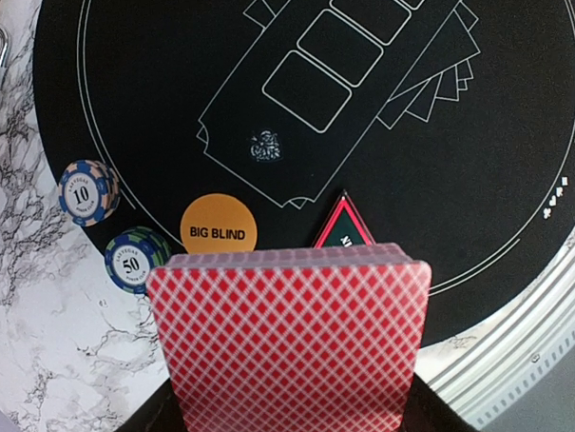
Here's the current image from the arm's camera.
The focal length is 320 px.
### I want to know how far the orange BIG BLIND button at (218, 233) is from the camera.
196 mm

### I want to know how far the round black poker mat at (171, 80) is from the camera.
178 mm

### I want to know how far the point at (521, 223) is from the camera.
201 mm

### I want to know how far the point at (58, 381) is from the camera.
234 mm

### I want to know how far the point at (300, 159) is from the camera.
190 mm

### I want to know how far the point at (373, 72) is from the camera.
179 mm

